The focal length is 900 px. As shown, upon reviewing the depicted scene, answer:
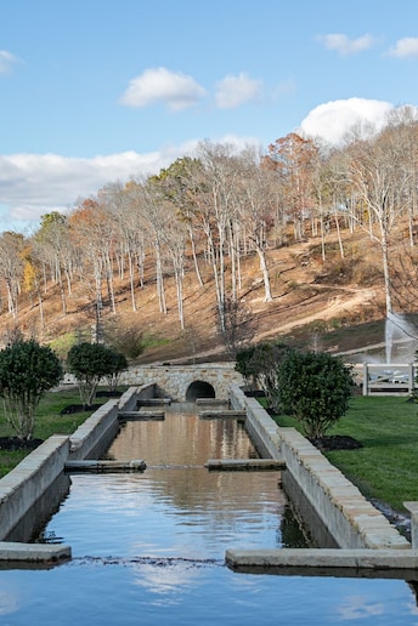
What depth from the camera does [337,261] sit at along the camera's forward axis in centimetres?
6762

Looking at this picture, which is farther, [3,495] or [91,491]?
[91,491]

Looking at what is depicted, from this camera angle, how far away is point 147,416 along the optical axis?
82.2 feet

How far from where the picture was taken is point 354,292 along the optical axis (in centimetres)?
5893

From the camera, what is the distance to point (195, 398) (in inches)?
1616

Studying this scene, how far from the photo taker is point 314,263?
226 feet

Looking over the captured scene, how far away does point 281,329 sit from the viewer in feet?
179

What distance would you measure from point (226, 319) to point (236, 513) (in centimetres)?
4385

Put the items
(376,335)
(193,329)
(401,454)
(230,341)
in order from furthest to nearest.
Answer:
(193,329) → (376,335) → (230,341) → (401,454)

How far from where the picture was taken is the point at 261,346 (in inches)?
1079

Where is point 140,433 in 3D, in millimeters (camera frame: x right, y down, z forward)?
(-1598, 2800, 21030)

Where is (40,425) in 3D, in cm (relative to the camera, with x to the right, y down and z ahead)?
(-362, 242, 1940)

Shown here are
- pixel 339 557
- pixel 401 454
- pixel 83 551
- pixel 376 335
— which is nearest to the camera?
pixel 339 557

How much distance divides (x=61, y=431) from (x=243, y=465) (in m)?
5.43

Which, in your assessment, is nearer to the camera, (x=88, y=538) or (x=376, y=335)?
(x=88, y=538)

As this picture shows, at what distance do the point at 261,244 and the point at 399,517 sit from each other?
57829mm

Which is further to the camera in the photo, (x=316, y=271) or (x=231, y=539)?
(x=316, y=271)

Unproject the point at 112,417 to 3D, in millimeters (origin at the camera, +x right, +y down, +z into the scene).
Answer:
(-2370, 2571, 22157)

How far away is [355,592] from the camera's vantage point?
6519 mm

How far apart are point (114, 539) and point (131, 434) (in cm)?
1189

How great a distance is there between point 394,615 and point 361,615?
0.22m

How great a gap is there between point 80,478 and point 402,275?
39.4 metres

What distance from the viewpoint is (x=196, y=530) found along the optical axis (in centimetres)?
932
